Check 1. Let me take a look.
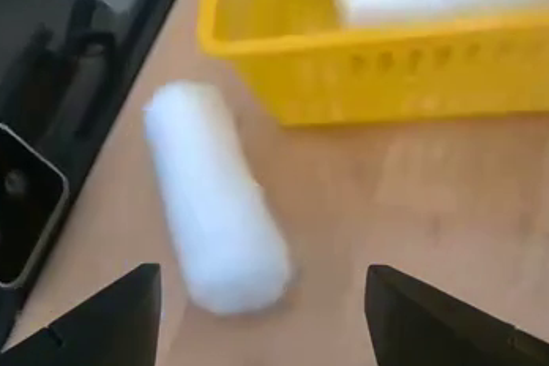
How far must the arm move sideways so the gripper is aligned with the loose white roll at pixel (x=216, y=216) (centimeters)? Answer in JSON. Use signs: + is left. {"left_cm": 1.3}
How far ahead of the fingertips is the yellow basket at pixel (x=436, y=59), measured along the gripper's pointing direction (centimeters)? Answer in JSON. {"answer_cm": 4.5}
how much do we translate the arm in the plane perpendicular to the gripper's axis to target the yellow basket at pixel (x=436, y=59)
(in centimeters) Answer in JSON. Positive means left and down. {"left_cm": -4.6, "down_cm": -4.2}
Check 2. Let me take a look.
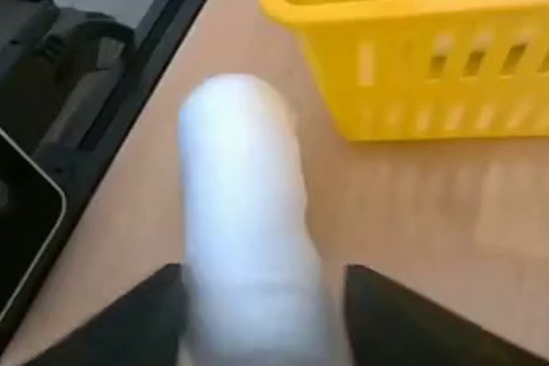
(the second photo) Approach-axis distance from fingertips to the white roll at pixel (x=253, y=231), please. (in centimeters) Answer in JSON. {"answer_cm": 0.8}
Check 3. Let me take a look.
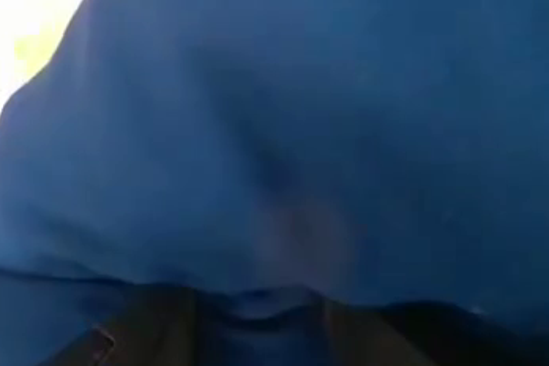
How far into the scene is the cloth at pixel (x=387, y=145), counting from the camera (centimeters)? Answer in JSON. {"answer_cm": 7.2}
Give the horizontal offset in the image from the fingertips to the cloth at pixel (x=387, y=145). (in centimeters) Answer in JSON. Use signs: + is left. {"left_cm": -1.3}
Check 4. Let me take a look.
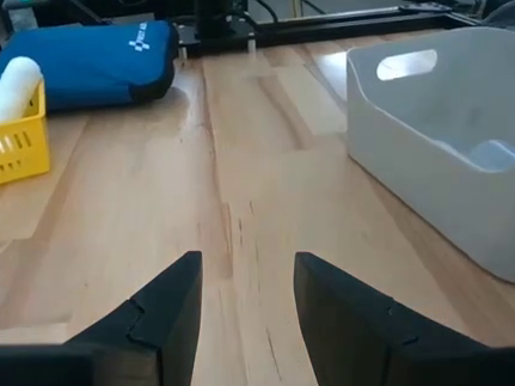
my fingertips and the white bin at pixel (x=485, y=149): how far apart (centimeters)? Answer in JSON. {"answer_cm": 24.5}
